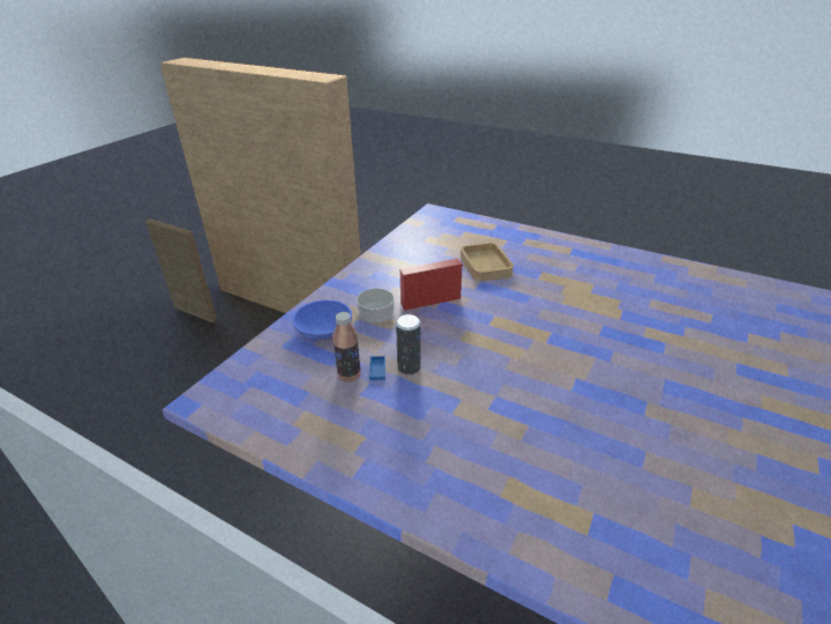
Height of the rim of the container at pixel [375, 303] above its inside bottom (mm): 40
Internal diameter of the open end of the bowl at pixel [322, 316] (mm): 137
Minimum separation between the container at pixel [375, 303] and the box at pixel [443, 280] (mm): 24
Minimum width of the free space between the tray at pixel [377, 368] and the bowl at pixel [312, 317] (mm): 101
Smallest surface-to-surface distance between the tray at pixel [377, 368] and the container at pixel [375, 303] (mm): 141
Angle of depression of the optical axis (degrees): 35
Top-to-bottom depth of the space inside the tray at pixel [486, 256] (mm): 23
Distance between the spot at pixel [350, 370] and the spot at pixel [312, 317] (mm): 258
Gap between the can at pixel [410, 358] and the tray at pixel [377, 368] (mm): 27
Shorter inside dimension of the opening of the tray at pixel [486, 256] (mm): 106
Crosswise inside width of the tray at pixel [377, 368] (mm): 31
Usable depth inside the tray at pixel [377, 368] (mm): 9
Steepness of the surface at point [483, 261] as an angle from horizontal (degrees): 1
